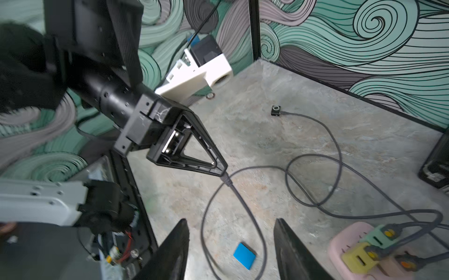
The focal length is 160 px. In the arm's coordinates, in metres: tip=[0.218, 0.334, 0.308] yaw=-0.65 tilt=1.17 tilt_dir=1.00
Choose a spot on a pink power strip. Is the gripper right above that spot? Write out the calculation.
Pink power strip: at (340, 244)
Spot straight below the gripper: (257, 265)
Offset right in the image ≈ 0.160 m
Offset up in the image ≈ 0.027 m
Image right, in the arm's axes = (cos(yaw), sin(yaw)) = (cos(-0.65), sin(-0.65)) = (0.796, -0.605)
Image up, in the arm's axes = (-sin(yaw), cos(yaw)) = (0.605, 0.796)
Move = offset right × image right + offset up × image up = 0.160 × (0.796, -0.605) + 0.027 × (0.605, 0.796) = (0.144, -0.075) m
New position = tip + move = (0.218, 0.334) + (0.144, -0.075) = (0.362, 0.259) m
Length of the move = √(0.144² + (-0.075)²) = 0.162 m
Lined up (within 0.02 m)? 0.162 ≥ 0.02, so no
